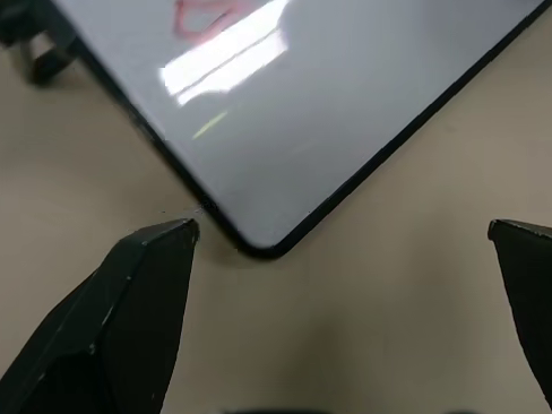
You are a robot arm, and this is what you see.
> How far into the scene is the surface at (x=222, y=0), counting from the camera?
14.1 cm
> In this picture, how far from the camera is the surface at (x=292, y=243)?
14.4 cm
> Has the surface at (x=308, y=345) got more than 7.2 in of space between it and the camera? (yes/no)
no
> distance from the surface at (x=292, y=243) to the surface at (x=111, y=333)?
8.5 cm
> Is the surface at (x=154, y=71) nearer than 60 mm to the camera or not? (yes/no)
no
